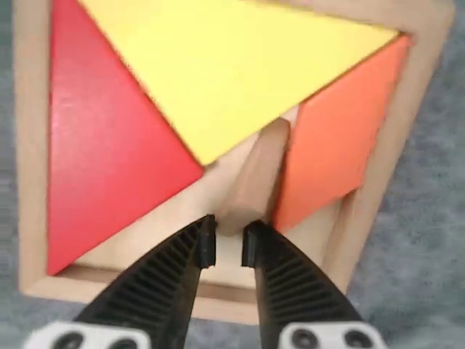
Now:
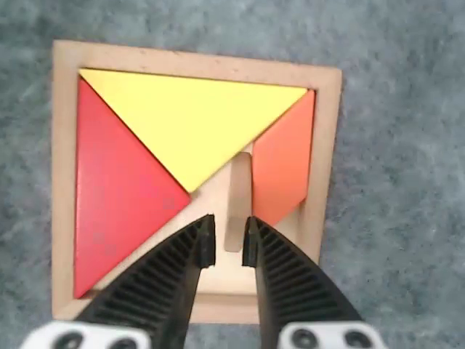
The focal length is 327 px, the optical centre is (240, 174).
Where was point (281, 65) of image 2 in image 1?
out of view
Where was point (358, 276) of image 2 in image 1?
[412, 277]
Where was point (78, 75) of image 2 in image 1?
out of view
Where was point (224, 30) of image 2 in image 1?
out of view
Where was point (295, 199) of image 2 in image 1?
[352, 182]
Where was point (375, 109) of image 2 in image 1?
out of view
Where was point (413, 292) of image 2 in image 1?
out of view
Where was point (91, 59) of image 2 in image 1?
out of view
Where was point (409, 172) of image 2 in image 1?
out of view
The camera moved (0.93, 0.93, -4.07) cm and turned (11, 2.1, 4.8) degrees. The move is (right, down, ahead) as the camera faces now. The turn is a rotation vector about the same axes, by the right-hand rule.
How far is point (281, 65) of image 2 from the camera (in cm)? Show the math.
Match in image 1: out of view, so can't triangulate
Estimated depth ≈ 14.2 cm
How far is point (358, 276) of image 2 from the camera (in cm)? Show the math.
Match in image 1: (412, 277)
Lens distortion: small
With the camera's turn undone = (412, 277) rotated by (-11, -2.1, -4.8) degrees = (421, 333)
Shift in x = 421 - 358 = 63 px
Pixels from centre = 421 - 240 = 181 px
Depth = (focal length · move right - pixels from centre · move ahead) / shift = (327 · 0.93 - 181 · (-4.07)) / 63 = (304.11 - (-736.67)) / 63 = 1040.78 / 63 = 16.5 cm
